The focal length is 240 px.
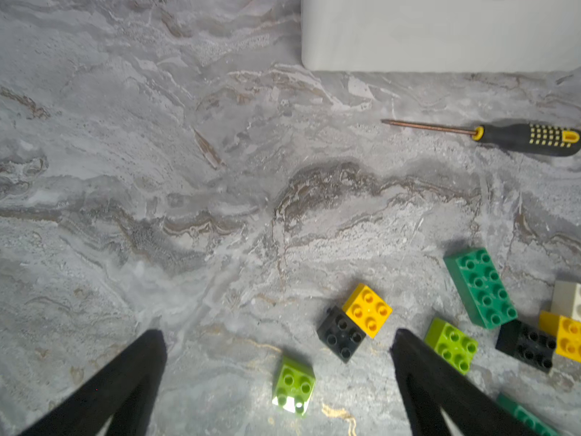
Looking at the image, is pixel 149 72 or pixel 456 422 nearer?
pixel 456 422

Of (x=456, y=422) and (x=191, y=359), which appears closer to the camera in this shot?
(x=456, y=422)

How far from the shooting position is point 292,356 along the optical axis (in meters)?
0.247

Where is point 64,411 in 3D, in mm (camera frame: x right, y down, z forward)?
(-56, 44, 59)

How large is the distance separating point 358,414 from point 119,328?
0.814ft

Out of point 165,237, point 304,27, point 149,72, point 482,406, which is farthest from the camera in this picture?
point 149,72

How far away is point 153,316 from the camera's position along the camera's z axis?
0.245 meters

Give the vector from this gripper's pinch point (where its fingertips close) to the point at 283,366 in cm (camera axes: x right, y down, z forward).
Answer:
(-0.2, 7.9, 13.1)

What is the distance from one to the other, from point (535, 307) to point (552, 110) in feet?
0.670

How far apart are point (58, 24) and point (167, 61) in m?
0.151

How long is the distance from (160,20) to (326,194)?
0.285 metres

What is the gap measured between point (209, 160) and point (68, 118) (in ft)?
0.572

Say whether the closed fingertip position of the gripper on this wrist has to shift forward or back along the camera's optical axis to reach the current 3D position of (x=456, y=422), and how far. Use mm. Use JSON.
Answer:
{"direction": "back", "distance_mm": 29}

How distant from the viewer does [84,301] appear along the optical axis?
0.246 metres

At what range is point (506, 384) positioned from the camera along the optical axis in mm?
253

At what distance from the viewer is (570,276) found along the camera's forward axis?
0.266 m

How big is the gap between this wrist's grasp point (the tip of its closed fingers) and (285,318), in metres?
0.161

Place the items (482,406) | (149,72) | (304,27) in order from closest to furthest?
(482,406)
(304,27)
(149,72)

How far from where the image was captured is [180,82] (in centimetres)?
27.7

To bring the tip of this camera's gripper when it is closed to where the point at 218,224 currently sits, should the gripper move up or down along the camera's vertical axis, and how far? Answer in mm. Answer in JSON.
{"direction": "up", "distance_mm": 41}

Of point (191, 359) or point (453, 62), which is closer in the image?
point (191, 359)

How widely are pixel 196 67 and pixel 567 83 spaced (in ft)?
1.404

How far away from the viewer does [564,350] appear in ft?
0.791

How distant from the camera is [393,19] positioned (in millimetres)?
214

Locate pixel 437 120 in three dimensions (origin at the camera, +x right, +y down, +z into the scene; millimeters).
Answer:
(165, -104, 281)

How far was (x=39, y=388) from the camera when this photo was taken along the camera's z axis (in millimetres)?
234

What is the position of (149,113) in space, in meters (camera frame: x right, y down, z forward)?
(-0.164, -0.113, 0.272)
